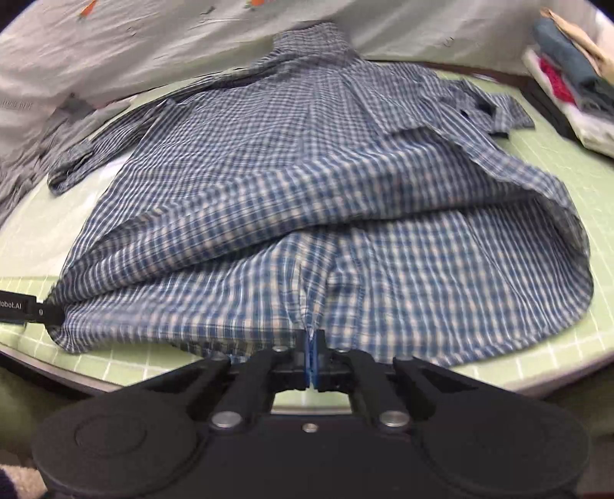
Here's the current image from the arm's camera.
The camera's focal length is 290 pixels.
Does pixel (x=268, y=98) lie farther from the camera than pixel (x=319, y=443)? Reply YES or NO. YES.
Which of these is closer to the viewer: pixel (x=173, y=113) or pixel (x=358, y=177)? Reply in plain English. It's pixel (x=358, y=177).
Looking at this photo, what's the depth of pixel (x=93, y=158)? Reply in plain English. I'd estimate 36.1 centimeters.
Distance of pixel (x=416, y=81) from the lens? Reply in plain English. 38.9 centimeters, roughly.
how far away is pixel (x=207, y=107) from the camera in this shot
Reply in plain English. Around 39.4 centimeters.
